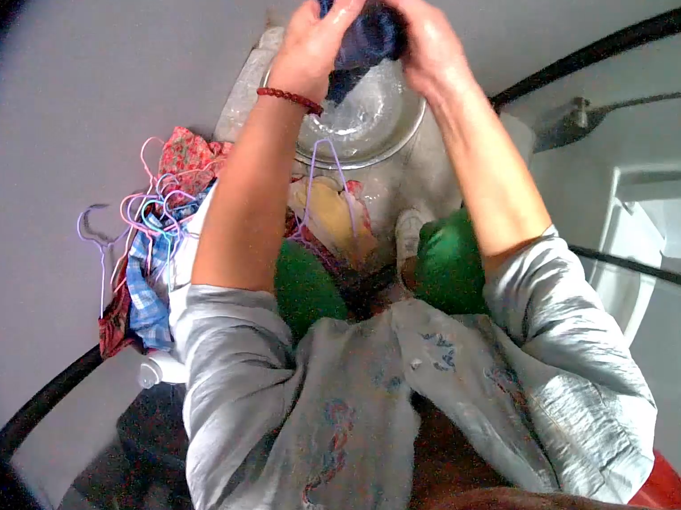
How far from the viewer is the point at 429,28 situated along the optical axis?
146 mm

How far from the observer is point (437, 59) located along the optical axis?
163mm

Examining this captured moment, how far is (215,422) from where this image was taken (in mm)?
142

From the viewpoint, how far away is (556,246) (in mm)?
197

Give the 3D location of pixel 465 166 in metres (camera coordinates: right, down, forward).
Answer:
(0.111, -0.080, 0.222)

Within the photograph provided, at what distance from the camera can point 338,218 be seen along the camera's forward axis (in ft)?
2.12

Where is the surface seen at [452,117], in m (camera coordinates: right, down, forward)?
(0.093, -0.117, 0.198)

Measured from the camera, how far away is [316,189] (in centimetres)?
64.0

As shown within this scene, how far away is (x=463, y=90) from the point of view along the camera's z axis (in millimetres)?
176

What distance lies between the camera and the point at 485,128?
0.620 ft

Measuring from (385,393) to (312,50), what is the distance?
0.27 m

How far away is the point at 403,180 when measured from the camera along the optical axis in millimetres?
707

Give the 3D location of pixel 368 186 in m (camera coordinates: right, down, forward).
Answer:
(0.072, -0.179, 0.697)
